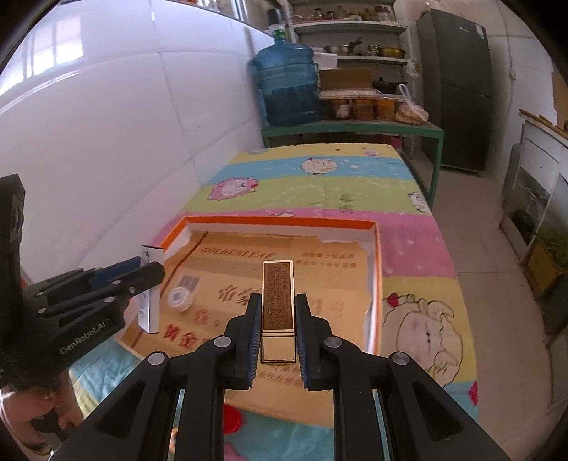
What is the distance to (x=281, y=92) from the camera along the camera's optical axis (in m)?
0.791

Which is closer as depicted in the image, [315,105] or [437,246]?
[437,246]

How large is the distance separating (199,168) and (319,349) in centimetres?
54.9

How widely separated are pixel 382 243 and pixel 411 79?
1.886m

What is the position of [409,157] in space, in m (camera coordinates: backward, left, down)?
(-1.686, -1.215, -0.802)

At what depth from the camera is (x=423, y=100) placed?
1.313 metres

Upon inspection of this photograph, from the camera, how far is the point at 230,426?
129 millimetres

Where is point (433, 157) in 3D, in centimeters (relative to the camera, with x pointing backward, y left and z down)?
(-153.7, -140.9, -78.1)

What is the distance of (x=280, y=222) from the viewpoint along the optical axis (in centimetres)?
29.8

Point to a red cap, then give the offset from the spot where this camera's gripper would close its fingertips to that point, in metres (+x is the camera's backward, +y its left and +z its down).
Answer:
(233, 420), offset (-0.003, 0.040, 0.109)

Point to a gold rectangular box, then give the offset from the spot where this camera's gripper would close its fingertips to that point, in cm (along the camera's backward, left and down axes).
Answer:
(278, 301), offset (1.4, 0.2, -0.5)

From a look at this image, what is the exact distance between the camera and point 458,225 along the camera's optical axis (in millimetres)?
954

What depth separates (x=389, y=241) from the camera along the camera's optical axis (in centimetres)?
27.1

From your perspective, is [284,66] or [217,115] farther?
[284,66]

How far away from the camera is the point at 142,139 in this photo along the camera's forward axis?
1.100ft

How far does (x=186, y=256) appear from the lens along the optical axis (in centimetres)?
31.1

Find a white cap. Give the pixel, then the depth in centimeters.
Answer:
(179, 297), 23.6 centimeters

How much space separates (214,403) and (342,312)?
0.178m

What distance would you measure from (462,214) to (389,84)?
4.151 ft

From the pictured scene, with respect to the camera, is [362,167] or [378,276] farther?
[362,167]
